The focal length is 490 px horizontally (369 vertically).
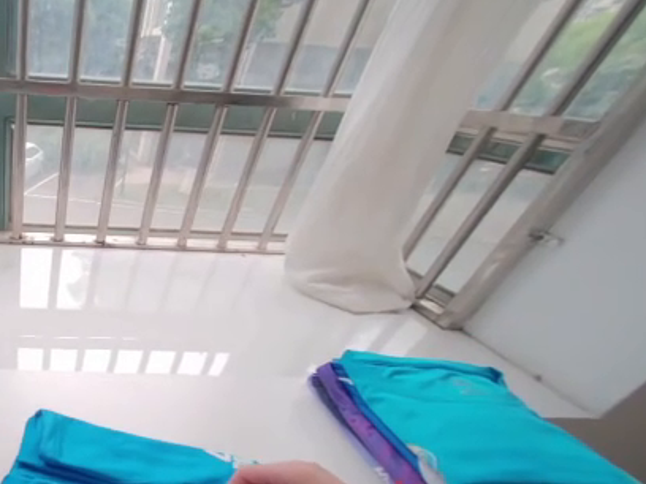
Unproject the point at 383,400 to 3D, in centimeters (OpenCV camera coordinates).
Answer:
(6.2, 20.5, 54.8)

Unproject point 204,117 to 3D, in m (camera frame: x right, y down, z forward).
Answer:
(-0.228, -0.338, 1.097)

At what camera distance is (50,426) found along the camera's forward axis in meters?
0.387

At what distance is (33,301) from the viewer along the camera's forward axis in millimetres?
1136

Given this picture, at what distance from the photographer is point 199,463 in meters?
0.415

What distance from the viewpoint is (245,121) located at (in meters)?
1.140

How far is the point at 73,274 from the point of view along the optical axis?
113.7cm

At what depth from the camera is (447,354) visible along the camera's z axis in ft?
3.571

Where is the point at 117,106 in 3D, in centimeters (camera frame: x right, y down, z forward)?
(-37.7, -36.7, 100.1)

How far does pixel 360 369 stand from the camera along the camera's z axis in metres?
0.599

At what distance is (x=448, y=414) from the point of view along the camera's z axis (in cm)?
54.2

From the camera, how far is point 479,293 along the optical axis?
109.6 cm
